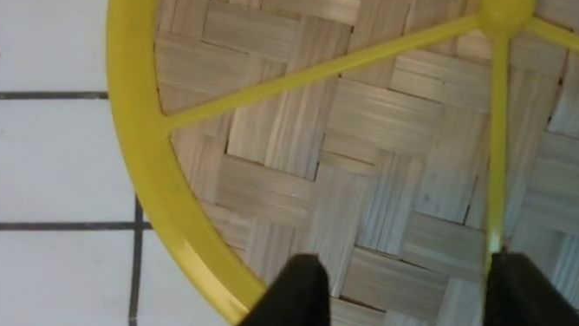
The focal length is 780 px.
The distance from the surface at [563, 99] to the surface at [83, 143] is 14.1cm.
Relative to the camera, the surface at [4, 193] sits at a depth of 24.7cm.
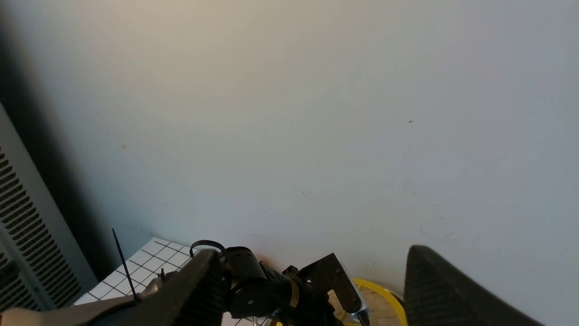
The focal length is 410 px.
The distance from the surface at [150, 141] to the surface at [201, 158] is 14.3cm.
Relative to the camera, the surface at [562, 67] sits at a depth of 44.5cm.
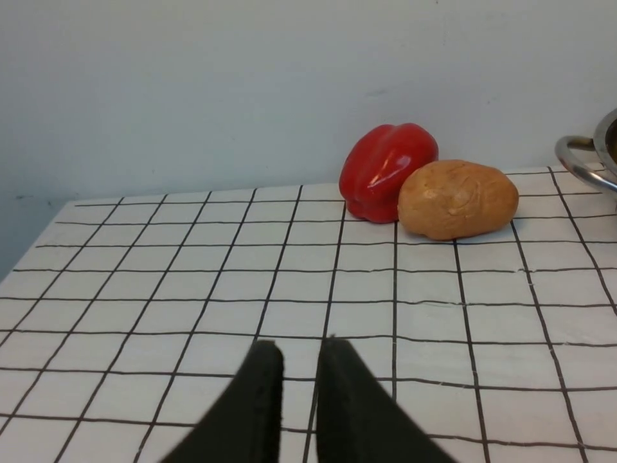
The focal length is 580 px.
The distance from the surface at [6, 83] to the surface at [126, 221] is 18.0cm.
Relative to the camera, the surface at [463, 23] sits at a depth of 50.5cm.
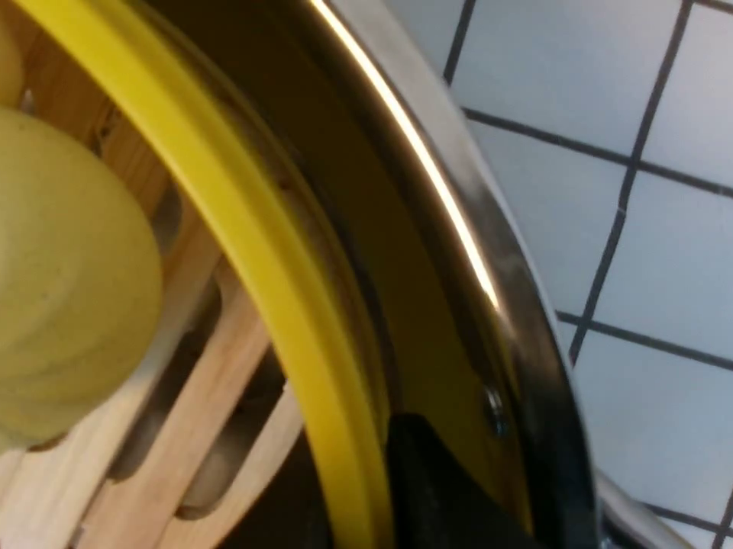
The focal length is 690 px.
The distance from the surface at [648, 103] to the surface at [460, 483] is 10.3cm.
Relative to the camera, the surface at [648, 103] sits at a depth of 15.5cm.
